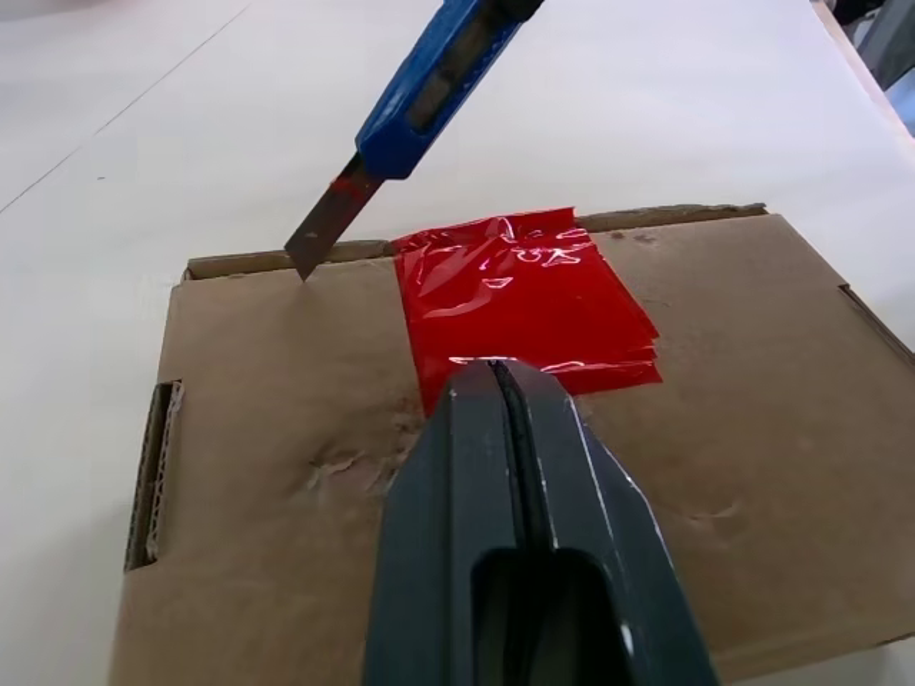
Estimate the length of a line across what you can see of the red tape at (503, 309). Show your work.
True size ≈ 5.1 cm
Edges: (406, 324), (628, 292)
Apparent size = √((628 − 406)² + (324 − 292)²) = 224 px
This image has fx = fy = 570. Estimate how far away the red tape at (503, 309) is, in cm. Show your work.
Depth = focal length × true size / apparent size = 570 × 5.1 / 224 = 13.0 cm
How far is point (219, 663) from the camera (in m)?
0.076
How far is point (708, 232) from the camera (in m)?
0.146
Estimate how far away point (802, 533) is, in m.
0.093
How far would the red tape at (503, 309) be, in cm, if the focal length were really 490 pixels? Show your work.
Depth = focal length × true size / apparent size = 490 × 5.1 / 224 = 11.2 cm
